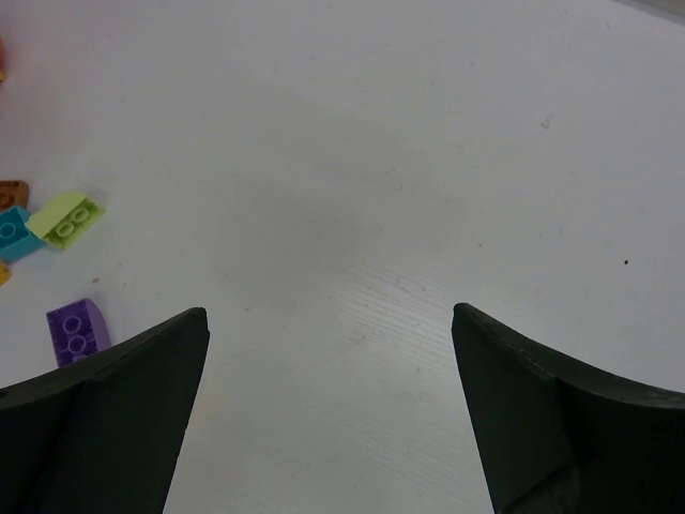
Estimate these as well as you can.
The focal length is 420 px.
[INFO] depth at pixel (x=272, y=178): 37.7 centimetres.
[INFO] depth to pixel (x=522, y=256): 36.2 centimetres.
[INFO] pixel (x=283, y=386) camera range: 32.8 centimetres.
